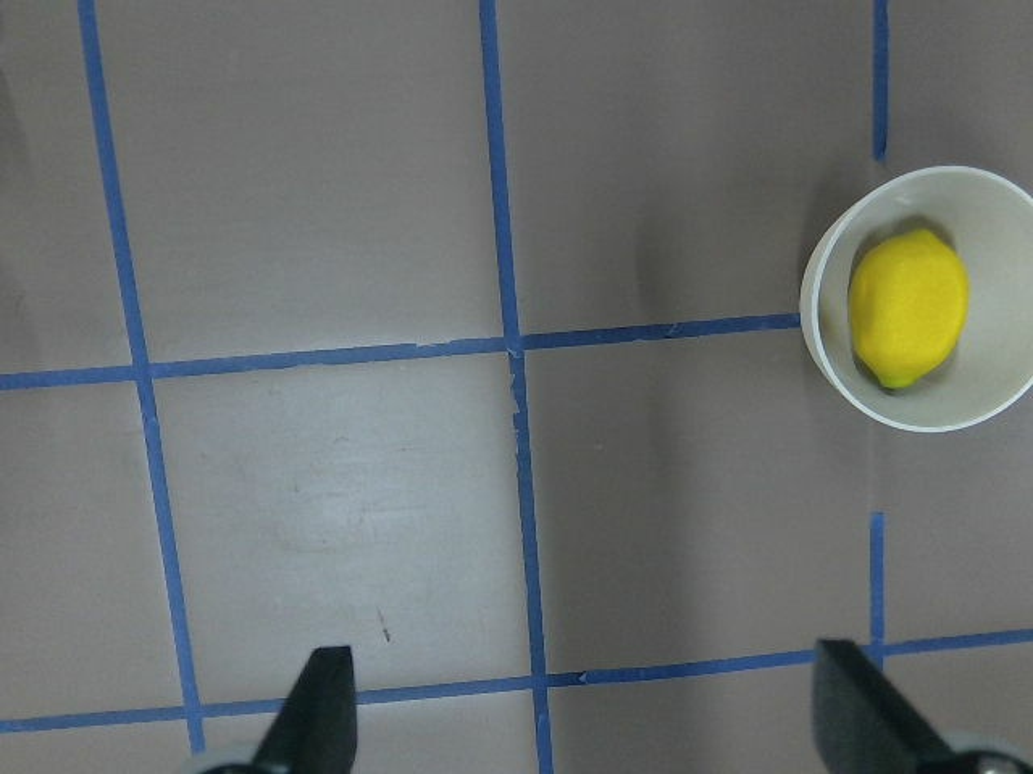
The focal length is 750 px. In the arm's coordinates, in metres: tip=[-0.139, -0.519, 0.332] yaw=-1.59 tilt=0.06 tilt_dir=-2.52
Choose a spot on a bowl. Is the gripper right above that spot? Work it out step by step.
Bowl: pixel (840, 345)
Spot straight below the gripper: (523, 399)
Offset right in the image ≈ 0.210 m
Offset up in the image ≈ 0.034 m
Image right, in the arm's axes = (cos(yaw), sin(yaw)) = (cos(-1.59), sin(-1.59)) = (-0.019, -1.000)
Image up, in the arm's axes = (-sin(yaw), cos(yaw)) = (1.000, -0.019)
Move = offset right × image right + offset up × image up = 0.210 × (-0.019, -1.000) + 0.034 × (1.000, -0.019) = (0.030, -0.211) m
Goal = tip + move = (-0.139, -0.519) + (0.030, -0.211) = (-0.109, -0.730) m
Distance to move = √(0.030² + (-0.211)²) = 0.213 m
Lined up (within 0.02 m)? 0.213 ≥ 0.02, so no
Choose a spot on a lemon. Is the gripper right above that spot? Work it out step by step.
Lemon: pixel (907, 308)
Spot straight below the gripper: (523, 399)
Offset right in the image ≈ 0.225 m
Offset up in the image ≈ 0.060 m
Image right, in the arm's axes = (cos(yaw), sin(yaw)) = (cos(-1.59), sin(-1.59)) = (-0.019, -1.000)
Image up, in the arm's axes = (-sin(yaw), cos(yaw)) = (1.000, -0.019)
Move = offset right × image right + offset up × image up = 0.225 × (-0.019, -1.000) + 0.060 × (1.000, -0.019) = (0.056, -0.226) m
Goal = tip + move = (-0.139, -0.519) + (0.056, -0.226) = (-0.083, -0.745) m
Distance to move = √(0.056² + (-0.226)²) = 0.233 m
Lined up (within 0.02 m)? 0.233 ≥ 0.02, so no
